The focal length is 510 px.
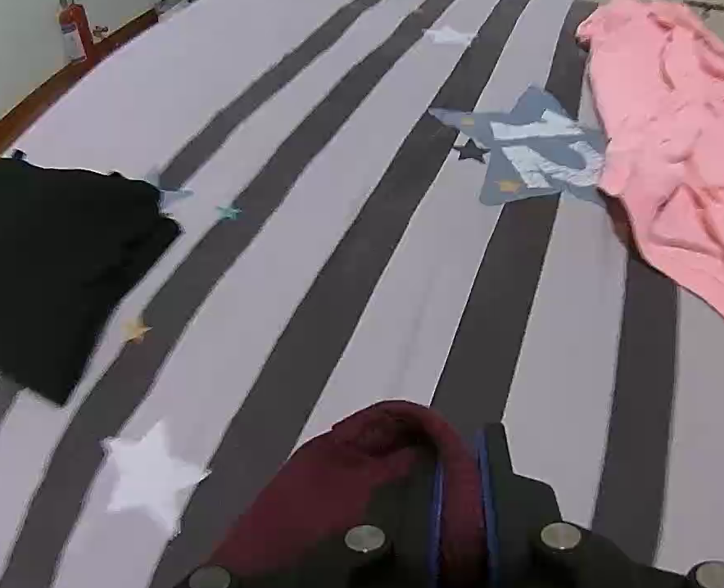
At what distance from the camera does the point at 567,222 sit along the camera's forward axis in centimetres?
35.1

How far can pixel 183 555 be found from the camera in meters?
0.223

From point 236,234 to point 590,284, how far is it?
0.253 meters

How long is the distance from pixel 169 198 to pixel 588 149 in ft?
1.204

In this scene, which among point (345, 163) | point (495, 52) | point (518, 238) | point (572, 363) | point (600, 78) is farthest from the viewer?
point (495, 52)

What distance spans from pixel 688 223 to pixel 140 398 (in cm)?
40.5

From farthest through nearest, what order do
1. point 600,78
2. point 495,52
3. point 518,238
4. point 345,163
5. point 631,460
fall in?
1. point 495,52
2. point 600,78
3. point 345,163
4. point 518,238
5. point 631,460

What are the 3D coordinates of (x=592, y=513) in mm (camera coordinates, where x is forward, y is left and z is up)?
(220, -114, -114)

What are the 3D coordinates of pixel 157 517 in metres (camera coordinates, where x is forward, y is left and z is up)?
(0.236, 0.115, -0.116)

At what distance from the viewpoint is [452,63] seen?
0.509m

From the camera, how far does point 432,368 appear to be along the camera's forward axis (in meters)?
0.283

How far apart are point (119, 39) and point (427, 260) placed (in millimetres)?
2108

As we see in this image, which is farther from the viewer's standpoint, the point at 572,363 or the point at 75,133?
the point at 75,133

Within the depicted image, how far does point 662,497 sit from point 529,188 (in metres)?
0.253

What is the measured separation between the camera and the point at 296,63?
1.733ft

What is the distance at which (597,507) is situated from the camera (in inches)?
8.72

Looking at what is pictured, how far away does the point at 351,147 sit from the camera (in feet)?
1.369

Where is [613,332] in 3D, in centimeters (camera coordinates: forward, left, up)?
(28.7, -15.7, -2.4)

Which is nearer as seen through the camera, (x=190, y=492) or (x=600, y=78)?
(x=190, y=492)

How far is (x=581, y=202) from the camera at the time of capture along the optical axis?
363 millimetres

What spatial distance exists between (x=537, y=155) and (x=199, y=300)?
0.297m

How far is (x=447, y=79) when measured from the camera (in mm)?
485

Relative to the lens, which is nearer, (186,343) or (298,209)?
(186,343)
